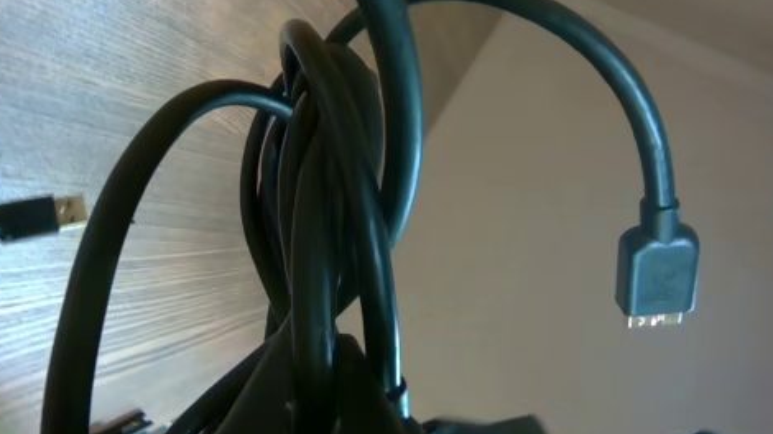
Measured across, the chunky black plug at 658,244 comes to 0.022 meters.
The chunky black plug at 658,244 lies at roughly 0.147 meters from the camera.
